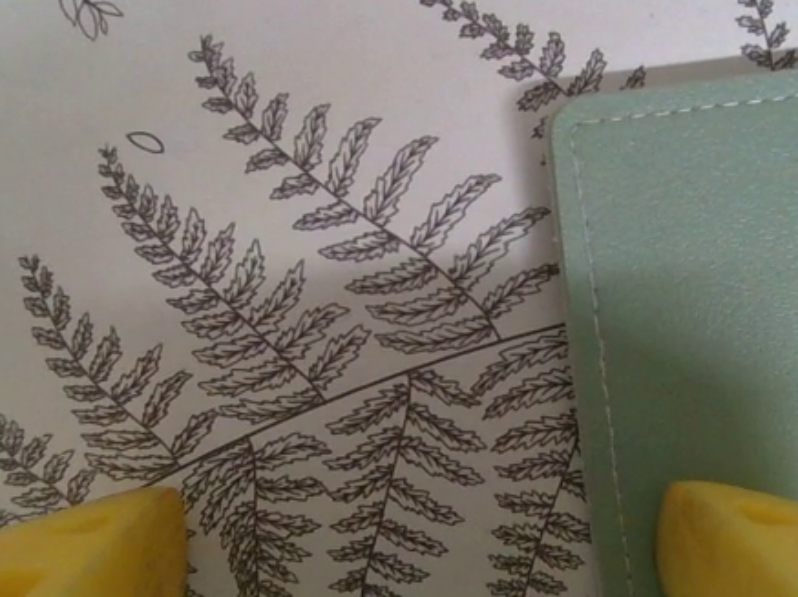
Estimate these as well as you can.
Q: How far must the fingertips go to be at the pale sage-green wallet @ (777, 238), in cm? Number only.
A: 5.8
